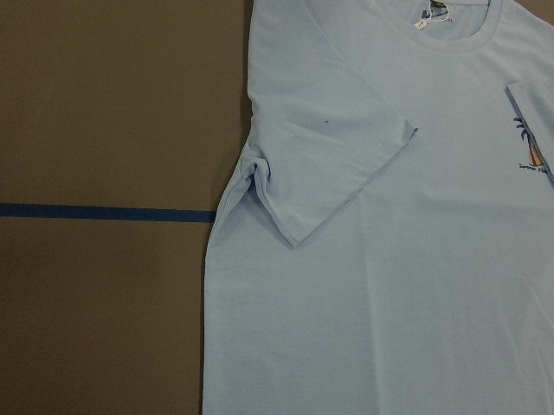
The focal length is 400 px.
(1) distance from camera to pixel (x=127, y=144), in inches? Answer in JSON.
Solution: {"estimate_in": 13.1}
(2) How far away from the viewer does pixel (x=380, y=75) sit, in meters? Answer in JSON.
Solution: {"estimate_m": 0.427}
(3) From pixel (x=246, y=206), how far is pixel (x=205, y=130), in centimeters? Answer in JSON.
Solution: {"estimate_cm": 7.7}
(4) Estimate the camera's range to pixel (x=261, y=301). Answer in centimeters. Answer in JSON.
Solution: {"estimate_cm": 32.5}
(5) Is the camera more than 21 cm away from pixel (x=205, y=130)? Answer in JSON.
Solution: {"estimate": true}
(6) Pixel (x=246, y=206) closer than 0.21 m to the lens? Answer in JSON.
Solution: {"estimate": false}
